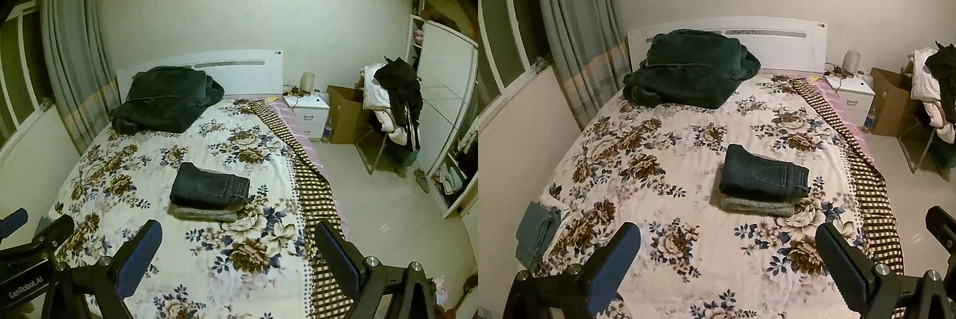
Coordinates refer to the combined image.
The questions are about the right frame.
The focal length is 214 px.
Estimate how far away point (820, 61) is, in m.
1.656
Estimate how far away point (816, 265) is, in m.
0.620
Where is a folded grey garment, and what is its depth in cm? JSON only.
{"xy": [758, 205], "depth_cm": 74.0}
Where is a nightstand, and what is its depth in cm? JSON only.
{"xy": [851, 97], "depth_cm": 160.6}
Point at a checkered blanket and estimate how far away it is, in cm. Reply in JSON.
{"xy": [864, 175], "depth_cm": 84.1}
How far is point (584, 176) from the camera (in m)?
0.910
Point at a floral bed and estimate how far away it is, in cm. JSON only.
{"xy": [662, 168], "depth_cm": 93.0}
